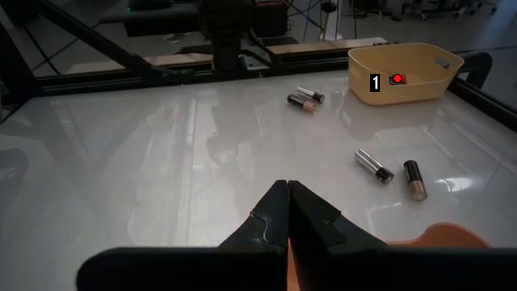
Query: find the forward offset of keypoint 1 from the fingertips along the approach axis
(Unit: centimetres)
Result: 37.7 centimeters
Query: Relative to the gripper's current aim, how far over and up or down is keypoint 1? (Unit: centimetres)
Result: right 22.8 centimeters; up 0.6 centimeters
